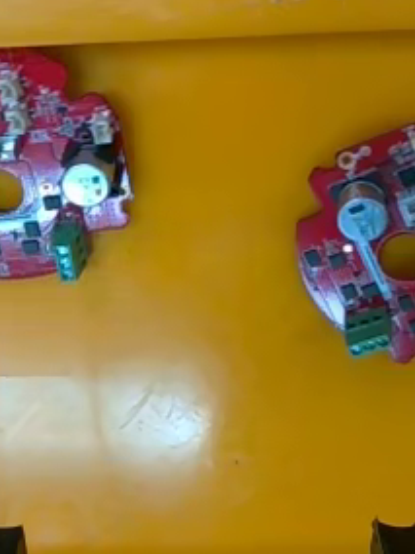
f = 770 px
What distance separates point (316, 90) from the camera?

25.1 centimeters

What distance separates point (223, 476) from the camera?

32.9 centimeters

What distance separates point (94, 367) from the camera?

30.4 centimeters

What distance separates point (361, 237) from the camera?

25.1 centimeters

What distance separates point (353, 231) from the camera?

25.0 centimeters

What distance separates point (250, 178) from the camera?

26.5 centimeters

